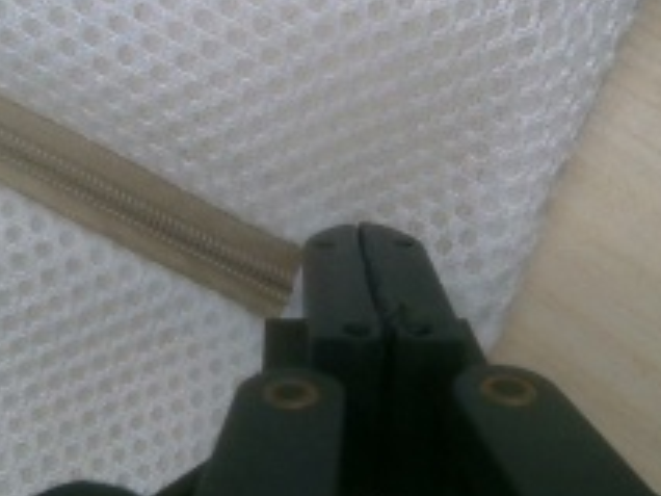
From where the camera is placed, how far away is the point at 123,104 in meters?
0.11

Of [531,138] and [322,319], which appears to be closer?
[322,319]

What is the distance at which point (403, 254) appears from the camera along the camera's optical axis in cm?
8.7

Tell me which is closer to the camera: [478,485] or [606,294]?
[478,485]

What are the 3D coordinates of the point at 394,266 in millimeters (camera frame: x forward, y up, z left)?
(83, -2, -8)

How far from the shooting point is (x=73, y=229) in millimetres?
111

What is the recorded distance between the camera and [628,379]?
105 mm

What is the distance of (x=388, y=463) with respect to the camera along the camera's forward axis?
0.07 meters

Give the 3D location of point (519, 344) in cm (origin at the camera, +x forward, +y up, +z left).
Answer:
(10.6, -1.5, -2.9)

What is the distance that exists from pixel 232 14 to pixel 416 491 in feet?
0.25

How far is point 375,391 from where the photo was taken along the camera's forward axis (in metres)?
0.07

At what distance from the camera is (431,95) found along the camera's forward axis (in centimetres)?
9.8

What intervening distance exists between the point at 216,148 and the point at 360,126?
2.6 cm

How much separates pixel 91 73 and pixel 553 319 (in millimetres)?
83

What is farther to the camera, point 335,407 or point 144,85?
point 144,85

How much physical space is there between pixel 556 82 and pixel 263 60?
0.04 m

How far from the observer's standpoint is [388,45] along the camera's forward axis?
0.10 m

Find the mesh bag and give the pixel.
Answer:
(101, 17)
